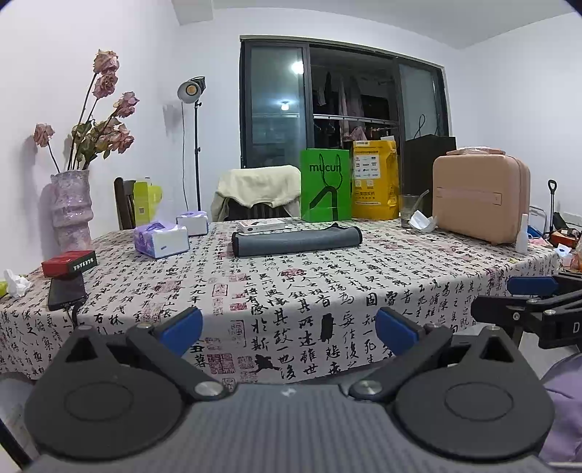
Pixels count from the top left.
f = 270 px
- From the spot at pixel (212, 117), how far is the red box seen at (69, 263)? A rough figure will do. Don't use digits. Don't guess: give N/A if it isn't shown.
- two hundred one centimetres
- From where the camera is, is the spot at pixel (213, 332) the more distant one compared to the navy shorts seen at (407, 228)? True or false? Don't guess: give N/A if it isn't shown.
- N/A
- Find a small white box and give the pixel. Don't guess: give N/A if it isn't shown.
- (260, 226)
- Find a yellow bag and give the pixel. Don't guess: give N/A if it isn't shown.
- (375, 180)
